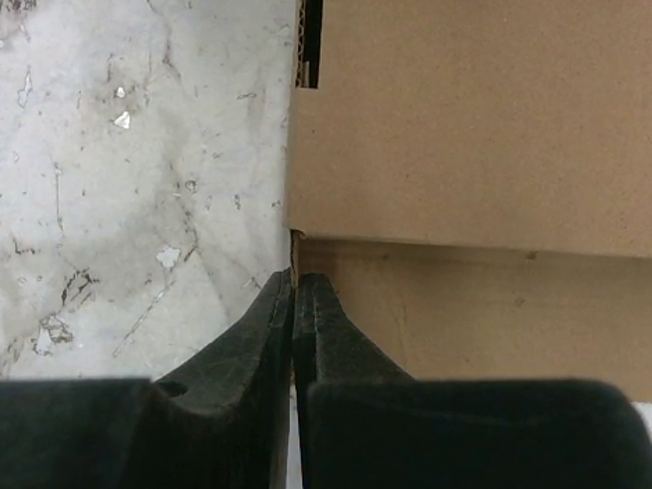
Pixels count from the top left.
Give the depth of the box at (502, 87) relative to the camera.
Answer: 4.6 inches
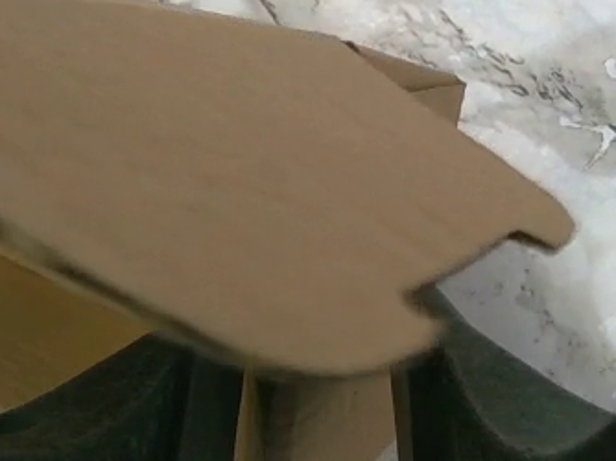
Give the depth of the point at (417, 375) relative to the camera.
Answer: 3.8 inches
